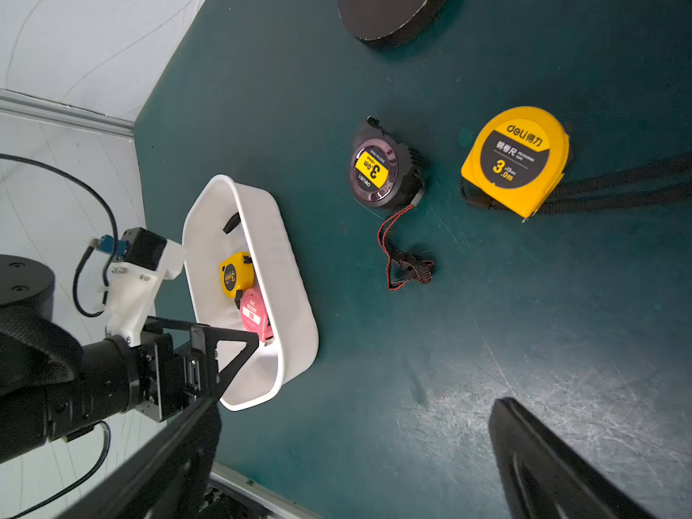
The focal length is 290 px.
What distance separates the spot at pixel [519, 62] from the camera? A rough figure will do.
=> 206 millimetres
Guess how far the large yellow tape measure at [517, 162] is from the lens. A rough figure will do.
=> 187 millimetres
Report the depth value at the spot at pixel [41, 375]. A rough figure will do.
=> 190 millimetres
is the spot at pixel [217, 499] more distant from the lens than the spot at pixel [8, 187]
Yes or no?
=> no
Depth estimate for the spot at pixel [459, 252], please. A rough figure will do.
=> 238 millimetres
